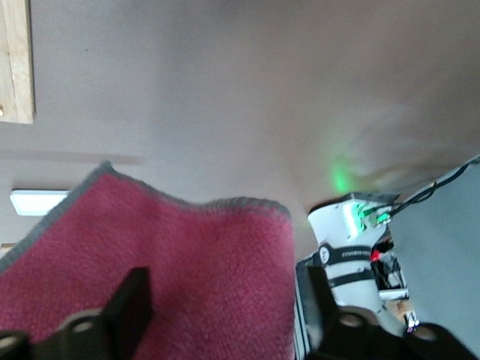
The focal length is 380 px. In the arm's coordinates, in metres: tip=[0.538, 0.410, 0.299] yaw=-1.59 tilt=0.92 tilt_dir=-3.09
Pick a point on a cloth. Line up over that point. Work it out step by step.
Cloth: at (183, 282)
Spot straight below the gripper: (225, 224)
Gap right in the image ≈ -0.018 m
Gap up in the image ≈ 0.006 m, ignoring height (the point only appears below the landing spot because of the viewpoint)
Image right, in the arm's axes = (cos(yaw), sin(yaw)) = (cos(-1.59), sin(-1.59)) = (-0.019, -1.000)
Image up, in the arm's axes = (-sin(yaw), cos(yaw)) = (1.000, -0.019)
Move = gap right * image right + gap up * image up = -0.018 * (-0.019, -1.000) + 0.006 * (1.000, -0.019) = (0.006, 0.018) m
Goal = tip + move = (0.538, 0.410) + (0.006, 0.018) = (0.544, 0.428) m
Length of the move = sqrt(0.006^2 + 0.018^2) = 0.019 m
Lined up before moving (within 0.02 m)? 0.019 < 0.02, so yes
